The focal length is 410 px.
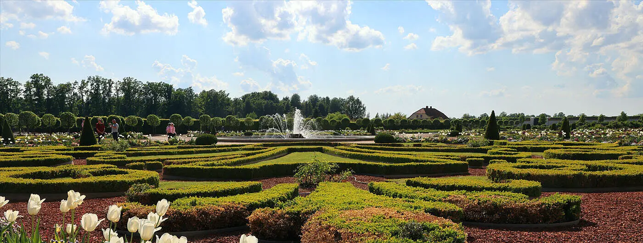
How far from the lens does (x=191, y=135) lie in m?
27.7

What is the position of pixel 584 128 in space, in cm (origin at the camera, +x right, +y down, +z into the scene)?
(2190, 59, 3400)

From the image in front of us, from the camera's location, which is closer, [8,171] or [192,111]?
[8,171]

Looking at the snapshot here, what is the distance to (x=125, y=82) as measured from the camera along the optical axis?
6775cm

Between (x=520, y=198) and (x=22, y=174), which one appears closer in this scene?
(x=520, y=198)

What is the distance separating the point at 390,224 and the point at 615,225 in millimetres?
4031

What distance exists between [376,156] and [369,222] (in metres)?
9.27

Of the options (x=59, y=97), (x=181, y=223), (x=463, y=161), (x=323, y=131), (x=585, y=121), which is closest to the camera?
(x=181, y=223)

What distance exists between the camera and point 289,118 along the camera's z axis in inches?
1726

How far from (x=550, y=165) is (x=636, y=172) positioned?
5.90ft

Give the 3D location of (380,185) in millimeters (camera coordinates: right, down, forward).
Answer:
(1146, 1226, 7867)

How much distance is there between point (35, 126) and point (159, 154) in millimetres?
33299

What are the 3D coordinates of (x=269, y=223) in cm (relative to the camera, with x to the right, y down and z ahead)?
(-72, 141, 567)

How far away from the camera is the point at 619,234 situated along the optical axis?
18.8ft

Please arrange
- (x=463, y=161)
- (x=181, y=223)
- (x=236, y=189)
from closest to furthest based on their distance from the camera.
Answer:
(x=181, y=223)
(x=236, y=189)
(x=463, y=161)

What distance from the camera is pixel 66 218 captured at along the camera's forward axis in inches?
264

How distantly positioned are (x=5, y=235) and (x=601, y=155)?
16.7m

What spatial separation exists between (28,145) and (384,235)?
872 inches

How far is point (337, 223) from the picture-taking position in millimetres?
4688

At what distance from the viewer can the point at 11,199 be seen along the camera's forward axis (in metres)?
8.58

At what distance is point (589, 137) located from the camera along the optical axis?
2491cm

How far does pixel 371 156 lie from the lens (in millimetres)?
13953

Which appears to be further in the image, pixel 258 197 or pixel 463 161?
pixel 463 161
